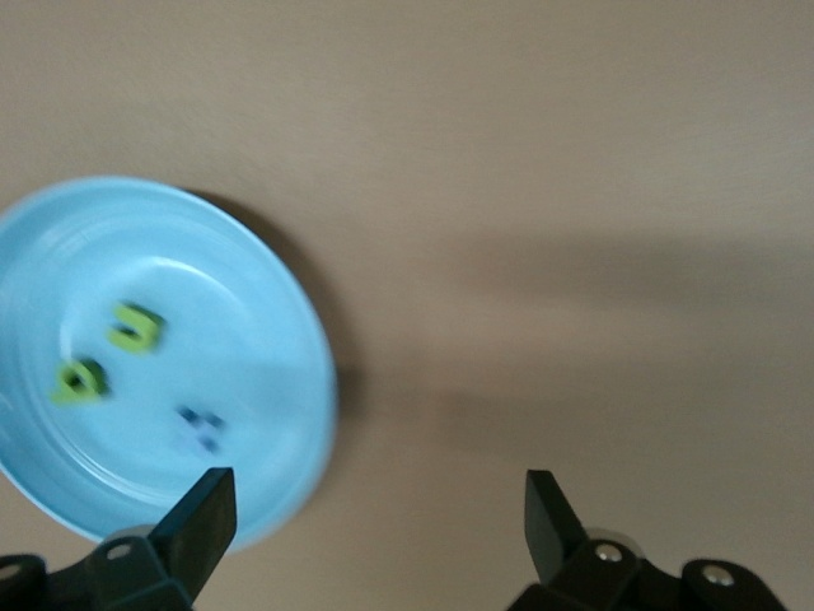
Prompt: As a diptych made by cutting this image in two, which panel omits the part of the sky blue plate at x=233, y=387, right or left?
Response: right

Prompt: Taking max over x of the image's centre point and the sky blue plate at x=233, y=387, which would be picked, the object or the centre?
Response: the centre

